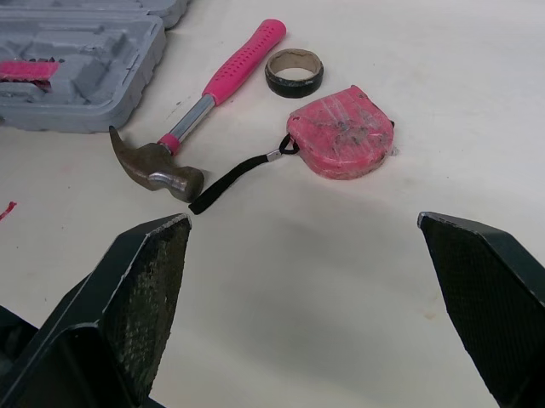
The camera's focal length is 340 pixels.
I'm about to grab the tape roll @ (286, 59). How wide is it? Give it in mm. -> Approximately 42 millimetres
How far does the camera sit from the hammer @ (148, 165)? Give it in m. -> Approximately 0.198 metres
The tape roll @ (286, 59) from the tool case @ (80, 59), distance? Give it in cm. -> Approximately 15.6 centimetres
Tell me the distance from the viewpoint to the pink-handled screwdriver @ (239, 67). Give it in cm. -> Approximately 24.7 centimetres
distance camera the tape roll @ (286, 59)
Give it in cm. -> Approximately 25.7 centimetres
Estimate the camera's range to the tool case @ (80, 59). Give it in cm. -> Approximately 25.0 centimetres
